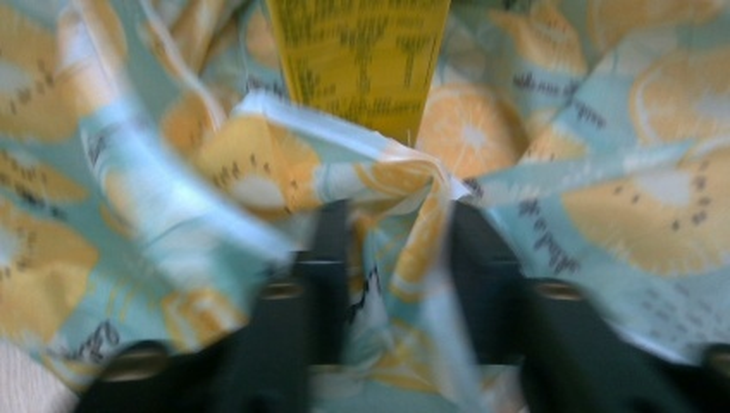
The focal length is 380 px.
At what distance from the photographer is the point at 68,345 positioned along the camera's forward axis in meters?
0.090

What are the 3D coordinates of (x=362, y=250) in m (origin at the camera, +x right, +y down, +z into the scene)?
(0.000, 0.011, 0.094)

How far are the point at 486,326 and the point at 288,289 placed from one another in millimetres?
40

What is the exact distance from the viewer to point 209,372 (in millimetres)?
64

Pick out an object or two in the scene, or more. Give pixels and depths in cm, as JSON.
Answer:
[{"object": "carton", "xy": [362, 59], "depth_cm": 9.8}]

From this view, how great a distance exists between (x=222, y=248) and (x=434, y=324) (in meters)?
0.054

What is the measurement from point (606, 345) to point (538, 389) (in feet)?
0.049

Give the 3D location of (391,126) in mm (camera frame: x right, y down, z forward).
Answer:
(8, -23, 110)

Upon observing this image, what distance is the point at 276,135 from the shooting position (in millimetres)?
95

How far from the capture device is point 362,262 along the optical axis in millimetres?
93

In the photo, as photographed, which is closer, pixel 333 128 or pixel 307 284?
pixel 307 284

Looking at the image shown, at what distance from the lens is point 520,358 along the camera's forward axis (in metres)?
0.071

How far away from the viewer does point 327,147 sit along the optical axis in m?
0.095

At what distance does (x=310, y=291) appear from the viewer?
7.2cm

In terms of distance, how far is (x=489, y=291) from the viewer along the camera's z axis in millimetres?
73

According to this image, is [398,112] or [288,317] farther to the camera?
[398,112]

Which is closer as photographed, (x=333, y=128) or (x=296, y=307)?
(x=296, y=307)

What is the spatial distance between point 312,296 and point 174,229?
46 millimetres
